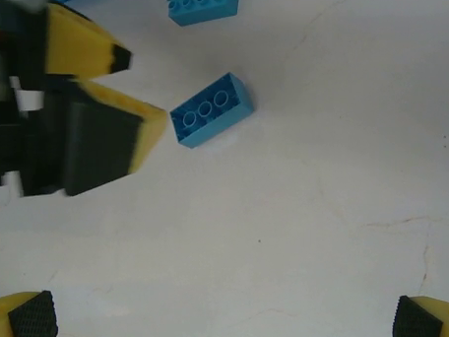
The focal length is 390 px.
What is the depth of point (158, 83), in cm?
37.3
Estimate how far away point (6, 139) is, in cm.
18.3
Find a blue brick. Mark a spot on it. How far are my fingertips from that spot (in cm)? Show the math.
Where the fingertips would meet: pixel (225, 312), depth: about 9.4 cm
Blue brick: pixel (223, 104), depth: about 30.1 cm
Forward = object depth - fingertip depth = 30.1 - 9.4 = 20.7 cm
Right of the fingertips: about 0.1 cm
Down from the fingertips: about -8.8 cm
Distance = sqrt(forward^2 + right^2 + down^2) = sqrt(20.7^2 + 0.1^2 + (-8.8)^2) = 22.5 cm
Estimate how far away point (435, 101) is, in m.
0.241
